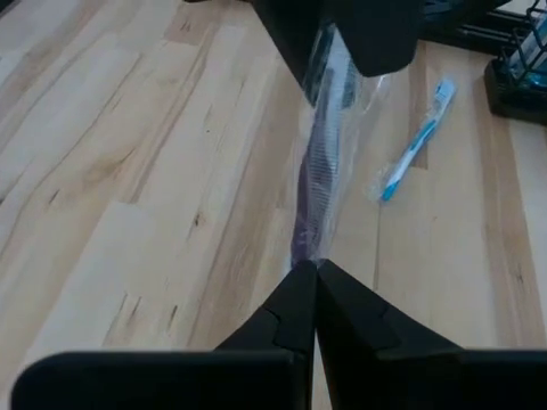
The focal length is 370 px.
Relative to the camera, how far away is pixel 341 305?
7.5cm

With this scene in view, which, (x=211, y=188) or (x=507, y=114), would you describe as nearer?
(x=211, y=188)

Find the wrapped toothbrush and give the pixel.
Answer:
(312, 246)

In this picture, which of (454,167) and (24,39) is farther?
(24,39)

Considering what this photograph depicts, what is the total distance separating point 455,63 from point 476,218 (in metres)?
0.225

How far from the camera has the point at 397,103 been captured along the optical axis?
1.294 feet

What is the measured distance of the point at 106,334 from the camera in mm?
247

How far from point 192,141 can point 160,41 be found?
0.156 m

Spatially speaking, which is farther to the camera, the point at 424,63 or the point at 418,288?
the point at 424,63

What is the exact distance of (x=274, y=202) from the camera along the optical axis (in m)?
0.314

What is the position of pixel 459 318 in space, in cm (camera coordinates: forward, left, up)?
(27.1, -14.0, -8.5)

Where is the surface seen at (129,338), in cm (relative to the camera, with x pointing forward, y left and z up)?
(24.7, 9.6, -8.9)

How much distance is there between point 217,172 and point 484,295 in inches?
9.48

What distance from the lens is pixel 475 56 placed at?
45.3 centimetres

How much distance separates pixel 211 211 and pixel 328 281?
0.227m

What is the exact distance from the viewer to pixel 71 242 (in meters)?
0.281

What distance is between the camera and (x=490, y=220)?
32.2 centimetres

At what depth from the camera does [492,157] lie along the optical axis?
36.3cm
